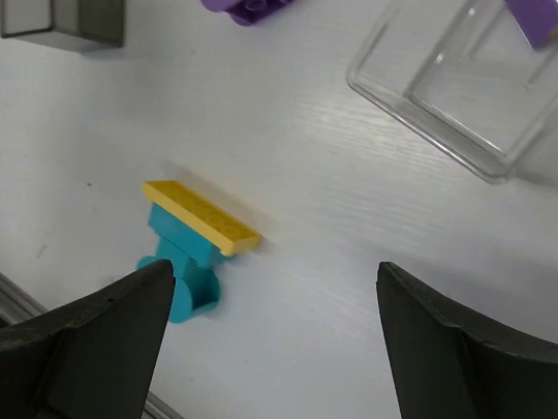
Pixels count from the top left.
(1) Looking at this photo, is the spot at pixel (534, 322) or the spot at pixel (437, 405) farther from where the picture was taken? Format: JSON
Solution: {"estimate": "spot at pixel (534, 322)"}
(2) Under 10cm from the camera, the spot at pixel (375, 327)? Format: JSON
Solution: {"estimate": false}
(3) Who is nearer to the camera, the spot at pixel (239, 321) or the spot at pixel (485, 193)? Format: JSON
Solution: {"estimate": "spot at pixel (485, 193)"}
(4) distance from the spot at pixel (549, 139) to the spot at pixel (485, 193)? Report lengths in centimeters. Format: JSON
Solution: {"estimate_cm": 3.8}
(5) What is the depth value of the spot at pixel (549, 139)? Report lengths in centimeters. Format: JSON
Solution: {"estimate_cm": 19.0}
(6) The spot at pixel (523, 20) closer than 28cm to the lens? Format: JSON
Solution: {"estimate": true}
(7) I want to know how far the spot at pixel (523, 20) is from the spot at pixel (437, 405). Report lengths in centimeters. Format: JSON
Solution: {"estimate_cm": 18.2}
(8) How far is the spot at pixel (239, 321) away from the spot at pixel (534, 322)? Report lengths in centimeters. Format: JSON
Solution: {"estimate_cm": 19.4}
